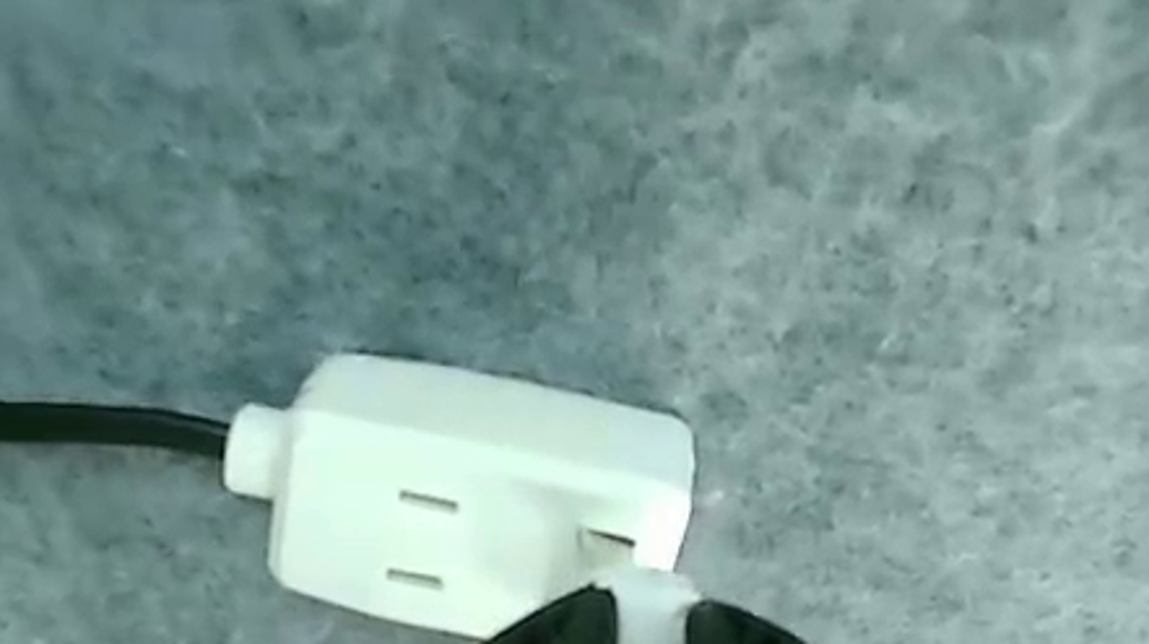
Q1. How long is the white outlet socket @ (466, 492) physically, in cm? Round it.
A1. 6

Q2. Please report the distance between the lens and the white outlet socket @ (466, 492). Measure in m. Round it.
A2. 0.14

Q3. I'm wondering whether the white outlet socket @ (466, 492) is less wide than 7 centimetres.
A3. Yes

